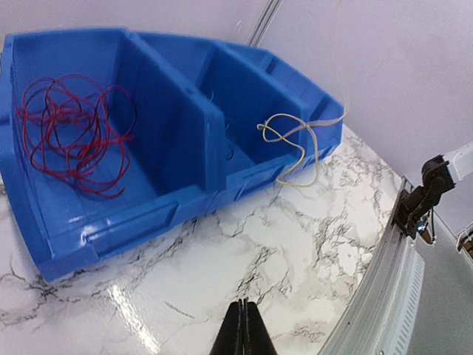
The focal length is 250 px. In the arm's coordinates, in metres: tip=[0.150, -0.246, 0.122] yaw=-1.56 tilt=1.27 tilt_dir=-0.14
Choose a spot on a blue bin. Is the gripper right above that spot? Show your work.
Blue bin: pixel (205, 129)
Going straight down, the gripper lands at: (182, 345)
Gap right in the picture ≈ -0.026 m (measured parallel to the ground, though from here the point appears right of the landing spot)
Gap up in the picture ≈ 0.133 m
Picture right, in the arm's axes = (cos(yaw), sin(yaw)) = (cos(-1.56), sin(-1.56)) = (0.011, -1.000)
Picture up, in the arm's axes = (-sin(yaw), cos(yaw)) = (1.000, 0.011)
Move = gap right × picture right + gap up × picture up = -0.026 × (0.011, -1.000) + 0.133 × (1.000, 0.011) = (0.133, 0.027) m
Target = tip + move = (0.150, -0.246) + (0.133, 0.027) = (0.283, -0.219) m
Distance to move = √(0.133² + 0.027²) = 0.136 m
Lined up (within 0.02 m)? 0.136 ≥ 0.02, so no
